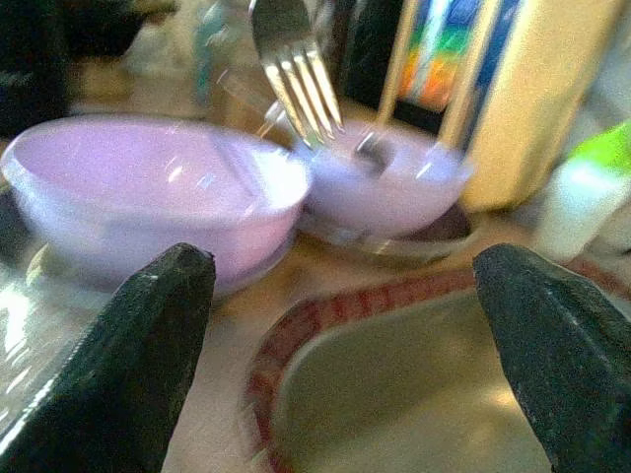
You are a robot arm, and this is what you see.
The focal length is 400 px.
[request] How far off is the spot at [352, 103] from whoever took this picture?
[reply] 17.6 in
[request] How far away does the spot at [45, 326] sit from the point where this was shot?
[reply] 7.0 in
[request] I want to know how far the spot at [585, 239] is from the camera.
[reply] 12.8 in
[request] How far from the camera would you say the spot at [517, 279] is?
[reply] 3.2 in
